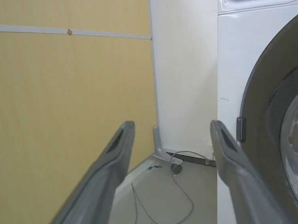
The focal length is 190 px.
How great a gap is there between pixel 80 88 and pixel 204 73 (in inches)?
23.83

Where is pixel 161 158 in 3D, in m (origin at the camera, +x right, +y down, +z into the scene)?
(0.081, 0.299, 1.240)

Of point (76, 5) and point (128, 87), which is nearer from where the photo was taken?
point (76, 5)

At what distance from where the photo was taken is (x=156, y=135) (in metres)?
1.242

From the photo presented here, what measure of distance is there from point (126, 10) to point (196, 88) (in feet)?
1.715

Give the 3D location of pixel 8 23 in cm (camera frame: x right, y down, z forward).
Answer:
(-39.7, -25.1, 58.9)

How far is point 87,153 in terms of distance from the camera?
2.826 ft

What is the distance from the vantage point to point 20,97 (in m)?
0.643

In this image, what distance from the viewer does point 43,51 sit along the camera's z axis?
67.6 centimetres

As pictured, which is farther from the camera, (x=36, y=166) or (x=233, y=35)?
(x=36, y=166)

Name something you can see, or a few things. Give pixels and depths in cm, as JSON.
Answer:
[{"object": "door", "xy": [268, 77], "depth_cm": 36.0}]

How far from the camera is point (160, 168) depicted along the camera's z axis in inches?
47.72

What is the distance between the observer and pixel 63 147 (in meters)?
0.771

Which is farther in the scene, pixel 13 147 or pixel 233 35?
pixel 13 147

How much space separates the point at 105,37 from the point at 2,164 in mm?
592

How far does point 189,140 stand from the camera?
3.838 ft

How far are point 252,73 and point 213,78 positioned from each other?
61.8 centimetres

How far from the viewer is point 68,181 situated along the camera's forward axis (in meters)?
0.801
